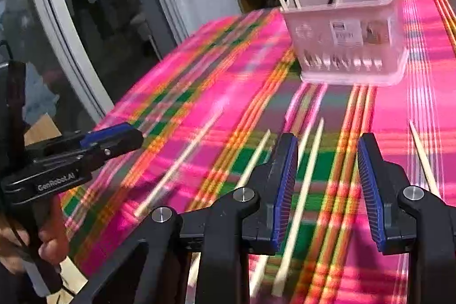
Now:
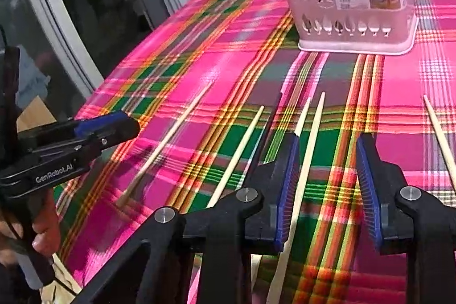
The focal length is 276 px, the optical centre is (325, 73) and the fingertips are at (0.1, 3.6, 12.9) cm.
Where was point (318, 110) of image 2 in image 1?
[318, 134]
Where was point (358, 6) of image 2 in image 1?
[353, 43]
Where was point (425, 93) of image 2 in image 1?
[411, 119]
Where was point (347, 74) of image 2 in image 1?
[344, 103]
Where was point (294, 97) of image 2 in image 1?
[297, 123]
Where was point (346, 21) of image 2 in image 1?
[343, 56]
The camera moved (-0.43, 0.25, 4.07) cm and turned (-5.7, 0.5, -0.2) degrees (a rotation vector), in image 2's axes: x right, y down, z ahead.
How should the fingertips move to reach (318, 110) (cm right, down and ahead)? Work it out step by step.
Match in image 1: (318, 134)
Lens distortion: small
Corrected for the turn = (318, 134) rotated by (5.7, -0.5, 0.2) degrees = (316, 106)
Shift in y = 106 - 110 = -4 px, too small to triangulate
Depth by eye ≈ 25.4 cm
Right of the camera = (x - centre x) × depth / focal length = (318 - 325) × 25.4 / 276 = -0.6 cm
Down from the camera = (y - centre y) × depth / focal length = (110 - 73) × 25.4 / 276 = 3.4 cm
From the fingertips = (right, down, depth) - fingertips = (-0.6, 3.4, 25.4) - (0.1, 3.6, 12.9) = (-0.7, -0.2, 12.5) cm
Between the fingers? no
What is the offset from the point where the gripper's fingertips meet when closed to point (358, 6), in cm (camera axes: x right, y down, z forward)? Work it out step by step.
Match in image 1: (353, 43)
Lens distortion: small
Corrected for the turn = (353, 43) rotated by (5.7, -0.5, 0.2) degrees = (351, 15)
Shift in y = 15 - 6 = 9 px, too small to triangulate
Depth by eye ≈ 28.6 cm
Right of the camera ≈ 3.5 cm
Down from the camera ≈ -7.1 cm
From the fingertips = (right, down, depth) - fingertips = (3.5, -7.1, 28.6) - (0.1, 3.6, 12.9) = (3.4, -10.7, 15.7) cm
Between the fingers? no
